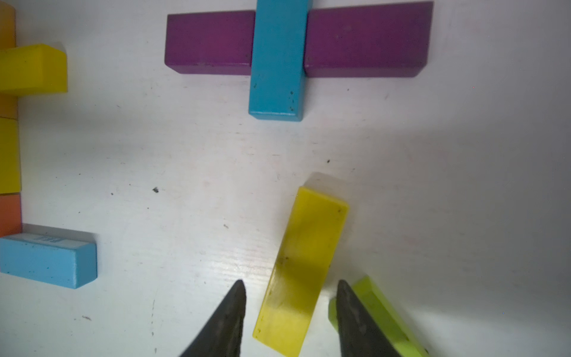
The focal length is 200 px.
I need to know which is nearer the camera, the spot at (94, 152) or the long yellow block at (318, 223).
long yellow block at (318, 223)

How far away does the lime block at (379, 306) sit from the point where this was shot in cm?
10.2

What distance is the spot at (484, 96) from the camera at in cm?
10.2

Tell me how far into the scene the spot at (354, 203) sits, measured from the camera. Report lengths in cm.
11.8

What's the z-distance of the spot at (367, 294) from the camera in cm?
10.4

The spot at (196, 241) is how far from the camera in cm?
14.1

